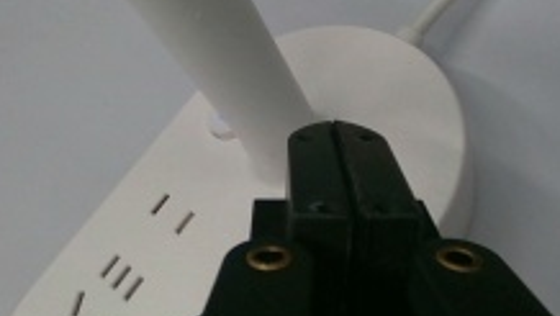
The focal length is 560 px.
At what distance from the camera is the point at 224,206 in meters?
0.169

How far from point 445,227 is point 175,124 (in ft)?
0.317

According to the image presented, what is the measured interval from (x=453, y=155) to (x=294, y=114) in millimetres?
45

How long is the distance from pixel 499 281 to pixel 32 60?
11.51 inches

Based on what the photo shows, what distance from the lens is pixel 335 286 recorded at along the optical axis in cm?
7.5

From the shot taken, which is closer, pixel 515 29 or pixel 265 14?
pixel 515 29

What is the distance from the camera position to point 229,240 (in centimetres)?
16.2

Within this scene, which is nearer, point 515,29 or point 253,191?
point 253,191

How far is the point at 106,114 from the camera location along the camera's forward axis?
0.255m

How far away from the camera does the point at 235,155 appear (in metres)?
0.177

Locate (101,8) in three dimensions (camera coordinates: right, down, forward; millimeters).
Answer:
(-98, -81, 299)

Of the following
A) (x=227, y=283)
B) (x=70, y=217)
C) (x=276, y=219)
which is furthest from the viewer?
(x=70, y=217)

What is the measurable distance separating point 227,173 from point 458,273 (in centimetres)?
11.4

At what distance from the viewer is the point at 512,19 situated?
20.1 cm

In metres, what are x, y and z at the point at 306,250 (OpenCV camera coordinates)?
(0.004, 0.012, 0.075)

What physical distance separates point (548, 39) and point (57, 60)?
0.233 metres

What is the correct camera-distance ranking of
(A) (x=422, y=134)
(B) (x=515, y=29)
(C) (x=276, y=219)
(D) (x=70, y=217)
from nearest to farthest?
(C) (x=276, y=219) → (A) (x=422, y=134) → (B) (x=515, y=29) → (D) (x=70, y=217)

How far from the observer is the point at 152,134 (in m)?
0.238

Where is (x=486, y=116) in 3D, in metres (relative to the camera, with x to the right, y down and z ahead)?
(0.069, -0.014, 0.187)

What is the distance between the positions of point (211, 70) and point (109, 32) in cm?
18.4

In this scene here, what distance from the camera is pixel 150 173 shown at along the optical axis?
0.187 m

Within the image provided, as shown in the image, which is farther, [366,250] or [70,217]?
[70,217]

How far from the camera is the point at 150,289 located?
0.540 ft
